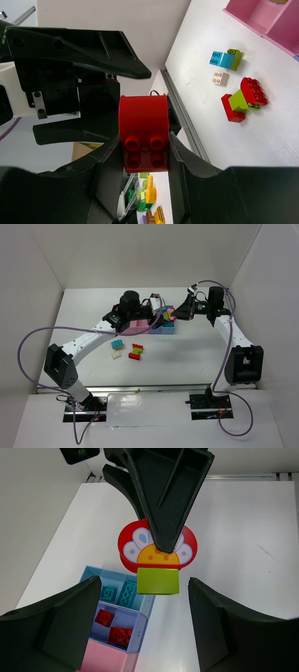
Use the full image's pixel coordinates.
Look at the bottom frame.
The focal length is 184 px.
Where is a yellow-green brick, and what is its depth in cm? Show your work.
Location: (158, 581)
Endpoints: (137, 580), (179, 582)
Apparent size = sqrt((179 - 137)^2 + (582 - 580)^2) = 42 px
Physical size ≈ 3.1 cm
Distance = focal length * physical size / apparent size = 184 * 3.1 / 42 = 13.6 cm
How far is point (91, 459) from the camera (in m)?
0.69
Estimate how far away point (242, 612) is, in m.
0.08
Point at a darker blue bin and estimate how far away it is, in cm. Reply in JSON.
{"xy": [140, 627], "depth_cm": 37.1}
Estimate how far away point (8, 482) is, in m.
0.46
